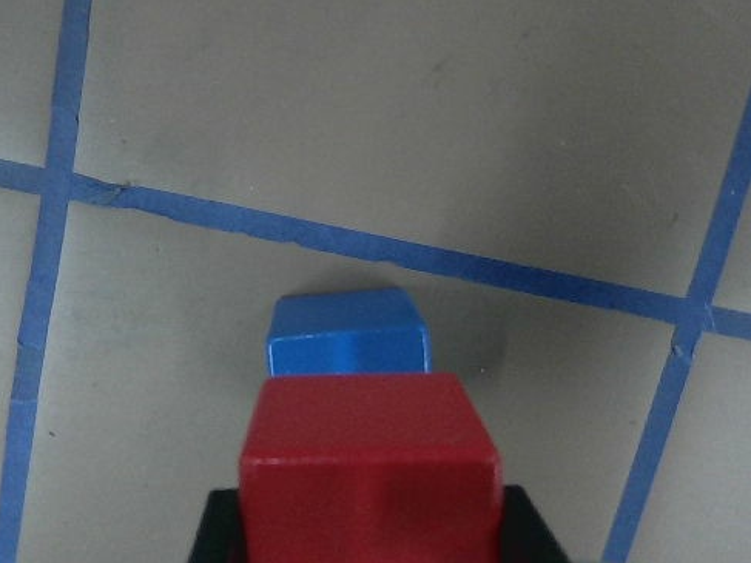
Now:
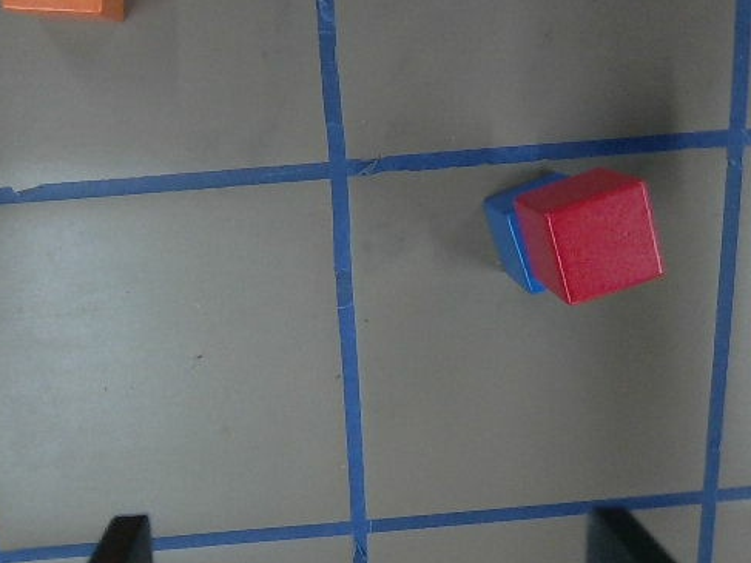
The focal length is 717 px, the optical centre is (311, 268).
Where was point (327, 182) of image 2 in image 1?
[35, 199]
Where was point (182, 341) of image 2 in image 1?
out of view
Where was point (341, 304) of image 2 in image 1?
[18, 396]
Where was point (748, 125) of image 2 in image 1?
[717, 301]
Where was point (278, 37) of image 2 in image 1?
out of view
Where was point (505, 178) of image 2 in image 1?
[319, 273]
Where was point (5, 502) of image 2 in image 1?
out of view
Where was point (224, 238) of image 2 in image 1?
out of view
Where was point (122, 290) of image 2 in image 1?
out of view
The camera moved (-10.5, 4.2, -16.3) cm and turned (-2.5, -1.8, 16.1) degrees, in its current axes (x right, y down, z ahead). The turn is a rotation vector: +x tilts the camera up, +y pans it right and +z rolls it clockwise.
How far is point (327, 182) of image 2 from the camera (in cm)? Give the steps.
Same point in image 1: (35, 199)
Lens distortion: small
Without the rotation = (35, 199) rotated by (2.5, 1.8, -16.1) degrees = (47, 244)
Parallax in x = 47 - 327 = -280 px
Pixels from centre = 47 - 311 = -264 px
Depth = (focal length * move right - pixels from centre * move ahead) / parallax = (717 * (-10.5) - (-264) * (-16.3)) / (-280) = (-7528.5 - 4303.2) / (-280) = -11831.7 / (-280) = 42.3 cm
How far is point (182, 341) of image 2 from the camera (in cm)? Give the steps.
Same point in image 1: out of view, so can't triangulate
Depth ≈ 44.3 cm
